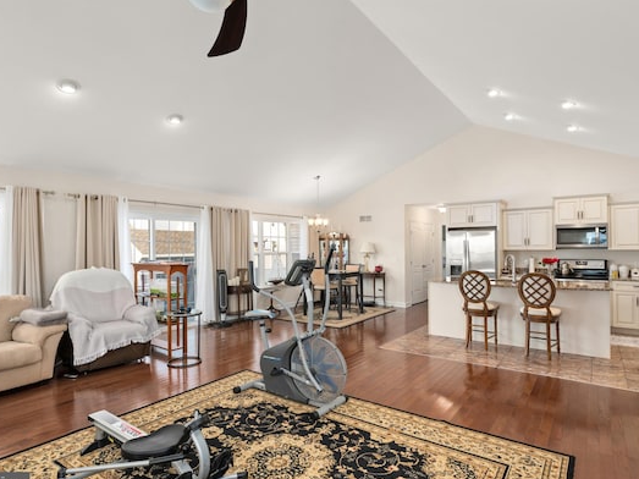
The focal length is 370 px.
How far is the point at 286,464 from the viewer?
2.43 m

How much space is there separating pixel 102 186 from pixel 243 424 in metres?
4.24

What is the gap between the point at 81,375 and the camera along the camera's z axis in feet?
14.1

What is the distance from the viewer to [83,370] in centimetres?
434

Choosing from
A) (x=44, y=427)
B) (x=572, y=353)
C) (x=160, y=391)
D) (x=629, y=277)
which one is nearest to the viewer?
(x=44, y=427)

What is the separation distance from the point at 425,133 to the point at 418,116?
0.85 meters

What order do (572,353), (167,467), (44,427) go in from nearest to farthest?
(167,467) < (44,427) < (572,353)

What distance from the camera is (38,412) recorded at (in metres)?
3.37

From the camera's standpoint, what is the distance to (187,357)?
484 centimetres

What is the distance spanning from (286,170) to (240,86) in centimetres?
255

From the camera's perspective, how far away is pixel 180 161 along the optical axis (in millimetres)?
5661

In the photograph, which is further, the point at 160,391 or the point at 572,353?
the point at 572,353

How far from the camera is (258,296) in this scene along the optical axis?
7.82 meters

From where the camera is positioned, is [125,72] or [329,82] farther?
[329,82]

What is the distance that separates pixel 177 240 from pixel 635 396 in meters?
6.51

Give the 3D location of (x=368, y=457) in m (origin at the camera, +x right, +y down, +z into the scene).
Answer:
(0.33, 1.45, 2.48)

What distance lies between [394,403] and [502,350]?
2.40 meters

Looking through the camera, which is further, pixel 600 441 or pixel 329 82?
pixel 329 82

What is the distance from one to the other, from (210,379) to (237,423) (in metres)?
1.17

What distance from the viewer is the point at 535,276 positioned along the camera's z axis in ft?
14.3

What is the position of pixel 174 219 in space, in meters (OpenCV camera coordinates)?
(-2.50, -0.35, 6.57)

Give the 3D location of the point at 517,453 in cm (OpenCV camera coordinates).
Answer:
(133, 144, 244)

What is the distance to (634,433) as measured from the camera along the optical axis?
2.68m
